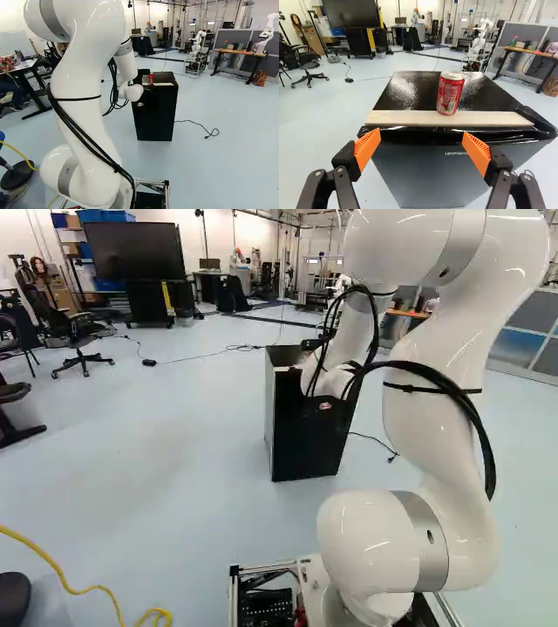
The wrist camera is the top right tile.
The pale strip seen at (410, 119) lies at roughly 26.8 centimeters from the camera.
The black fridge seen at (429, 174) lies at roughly 34.6 centimeters from the camera.
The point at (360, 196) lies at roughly 73.4 centimeters from the camera.
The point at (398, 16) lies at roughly 577.7 centimeters from the camera.
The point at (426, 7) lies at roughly 628.9 centimeters from the camera.
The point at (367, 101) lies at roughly 167.3 centimeters from the camera.
